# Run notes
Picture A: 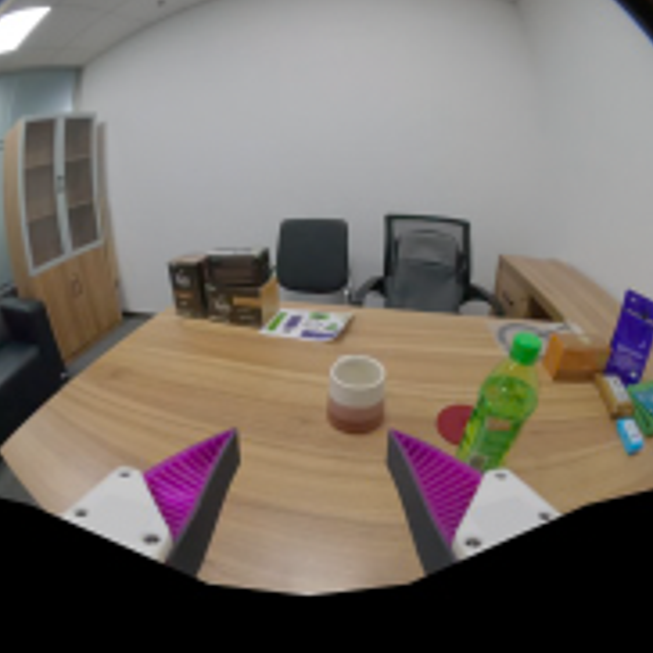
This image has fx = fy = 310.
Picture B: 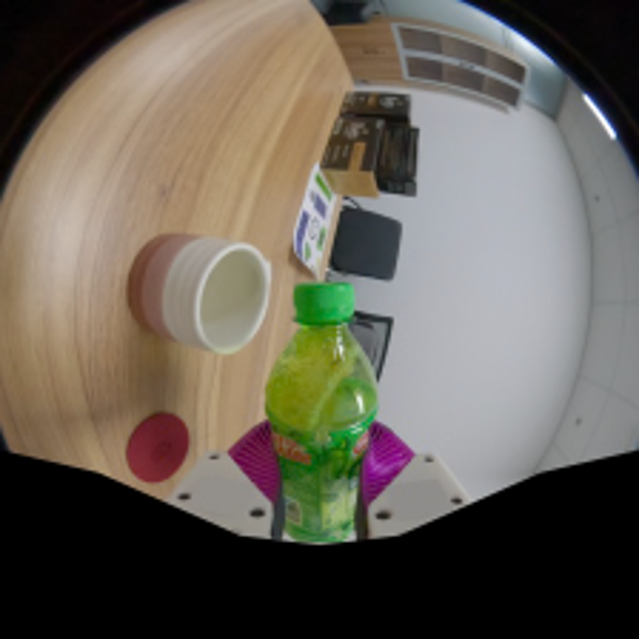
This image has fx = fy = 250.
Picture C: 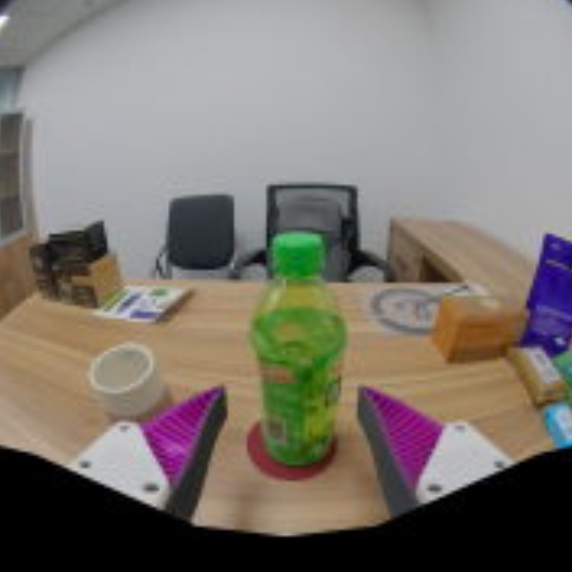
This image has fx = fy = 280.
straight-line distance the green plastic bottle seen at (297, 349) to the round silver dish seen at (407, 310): 402 millimeters
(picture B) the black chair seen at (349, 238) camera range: 1276 millimeters
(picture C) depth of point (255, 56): 1179 millimeters
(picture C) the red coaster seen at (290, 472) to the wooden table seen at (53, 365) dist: 391 millimeters
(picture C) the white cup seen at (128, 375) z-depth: 273 millimeters
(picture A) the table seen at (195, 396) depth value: 483 millimeters
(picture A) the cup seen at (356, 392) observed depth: 387 millimeters
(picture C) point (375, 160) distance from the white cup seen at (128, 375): 1531 millimeters
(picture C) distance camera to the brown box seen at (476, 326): 321 millimeters
